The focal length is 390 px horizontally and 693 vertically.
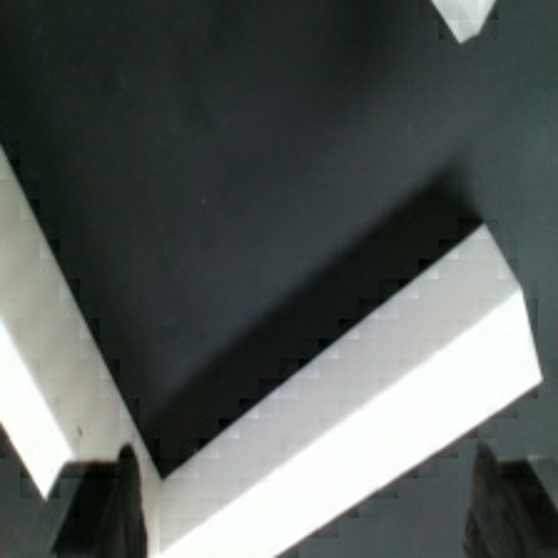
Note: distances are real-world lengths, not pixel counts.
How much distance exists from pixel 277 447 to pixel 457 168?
3.37 inches

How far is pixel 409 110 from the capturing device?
0.14 meters

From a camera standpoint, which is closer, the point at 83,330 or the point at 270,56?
the point at 270,56

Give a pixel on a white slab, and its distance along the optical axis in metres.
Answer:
(349, 399), 0.136 metres

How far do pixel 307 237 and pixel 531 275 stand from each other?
0.08 m

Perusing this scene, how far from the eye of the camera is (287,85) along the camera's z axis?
0.14 meters

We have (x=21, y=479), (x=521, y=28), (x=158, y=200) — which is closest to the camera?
(x=521, y=28)

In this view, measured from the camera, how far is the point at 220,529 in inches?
5.96

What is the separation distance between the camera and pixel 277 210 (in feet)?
0.49

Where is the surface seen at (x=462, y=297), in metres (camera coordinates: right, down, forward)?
(0.059, 0.004, 0.130)

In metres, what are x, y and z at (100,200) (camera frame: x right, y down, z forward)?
(-0.071, -0.016, 0.153)

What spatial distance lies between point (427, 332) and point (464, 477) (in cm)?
6.3

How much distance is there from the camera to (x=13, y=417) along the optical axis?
143 millimetres

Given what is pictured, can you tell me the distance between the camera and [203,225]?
0.15m

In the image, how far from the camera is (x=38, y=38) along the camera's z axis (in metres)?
0.14

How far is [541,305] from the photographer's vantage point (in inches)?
5.85

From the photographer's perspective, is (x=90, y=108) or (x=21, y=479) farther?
(x=21, y=479)

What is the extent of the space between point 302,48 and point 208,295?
6.6 centimetres
